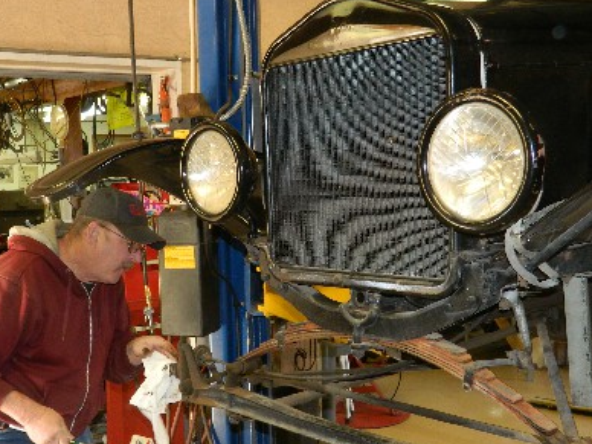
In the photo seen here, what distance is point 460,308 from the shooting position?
1.45m

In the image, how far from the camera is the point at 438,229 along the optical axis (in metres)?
1.48

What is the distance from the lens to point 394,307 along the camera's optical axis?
1.62m

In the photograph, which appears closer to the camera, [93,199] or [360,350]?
[360,350]

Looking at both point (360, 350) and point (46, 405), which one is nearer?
point (360, 350)

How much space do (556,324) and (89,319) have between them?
1.47m

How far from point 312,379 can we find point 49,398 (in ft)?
3.31

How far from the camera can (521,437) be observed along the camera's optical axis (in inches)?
62.6

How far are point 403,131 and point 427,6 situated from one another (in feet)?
0.77

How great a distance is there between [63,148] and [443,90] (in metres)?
5.09

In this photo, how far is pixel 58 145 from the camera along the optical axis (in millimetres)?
5965

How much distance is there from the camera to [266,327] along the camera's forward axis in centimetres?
269

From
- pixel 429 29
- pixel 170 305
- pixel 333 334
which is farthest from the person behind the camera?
pixel 170 305

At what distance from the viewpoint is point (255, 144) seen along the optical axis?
7.21ft

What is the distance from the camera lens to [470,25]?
4.70 feet

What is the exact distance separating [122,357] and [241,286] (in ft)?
1.64

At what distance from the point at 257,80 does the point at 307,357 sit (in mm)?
2098

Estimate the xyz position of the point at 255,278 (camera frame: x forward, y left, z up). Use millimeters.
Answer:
(2642, 139, -193)

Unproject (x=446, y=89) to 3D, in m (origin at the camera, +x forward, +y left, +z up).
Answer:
(1.42, -0.27, 0.24)

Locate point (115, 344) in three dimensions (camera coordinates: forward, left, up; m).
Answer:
(2.72, 0.64, -0.43)

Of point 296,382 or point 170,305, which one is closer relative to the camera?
point 296,382

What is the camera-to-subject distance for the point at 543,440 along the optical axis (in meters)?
1.45

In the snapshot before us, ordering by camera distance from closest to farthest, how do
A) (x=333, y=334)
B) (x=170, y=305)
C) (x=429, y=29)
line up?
(x=429, y=29) < (x=333, y=334) < (x=170, y=305)
